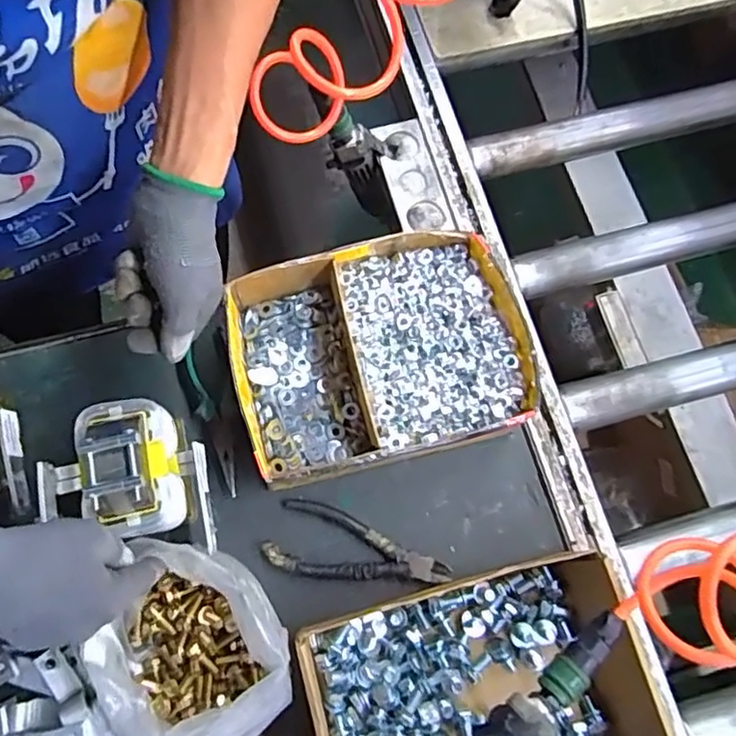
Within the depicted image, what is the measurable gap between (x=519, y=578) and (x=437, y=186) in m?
0.396

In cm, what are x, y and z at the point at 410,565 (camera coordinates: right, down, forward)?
(3.3, 16.8, 55.7)

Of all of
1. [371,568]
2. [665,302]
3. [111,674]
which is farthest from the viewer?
[665,302]

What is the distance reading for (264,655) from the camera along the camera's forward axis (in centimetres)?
46.2

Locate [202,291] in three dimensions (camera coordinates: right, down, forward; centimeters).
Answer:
(-12.2, -5.7, 45.4)

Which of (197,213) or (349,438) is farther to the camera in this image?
(349,438)

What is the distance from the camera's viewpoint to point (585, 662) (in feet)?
1.536

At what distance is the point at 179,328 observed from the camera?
1.499ft

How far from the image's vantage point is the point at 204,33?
407 mm

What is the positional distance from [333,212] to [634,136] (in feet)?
2.775

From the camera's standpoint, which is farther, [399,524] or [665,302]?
[665,302]

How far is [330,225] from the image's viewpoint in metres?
1.491

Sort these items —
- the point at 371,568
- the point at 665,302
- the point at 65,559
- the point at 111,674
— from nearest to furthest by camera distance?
the point at 65,559 → the point at 111,674 → the point at 371,568 → the point at 665,302

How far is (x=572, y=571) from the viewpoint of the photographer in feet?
1.742

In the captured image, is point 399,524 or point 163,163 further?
point 399,524

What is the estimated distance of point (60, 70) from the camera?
1.370 ft

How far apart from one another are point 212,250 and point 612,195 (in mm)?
719

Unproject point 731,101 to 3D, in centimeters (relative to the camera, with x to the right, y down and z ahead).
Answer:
(41.1, -30.6, 75.0)

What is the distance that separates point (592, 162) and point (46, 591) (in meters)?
0.905

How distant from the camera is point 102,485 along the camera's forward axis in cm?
44.7

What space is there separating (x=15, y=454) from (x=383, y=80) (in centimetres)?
42.9

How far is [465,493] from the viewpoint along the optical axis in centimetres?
58.5

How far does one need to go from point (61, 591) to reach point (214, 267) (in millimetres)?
243
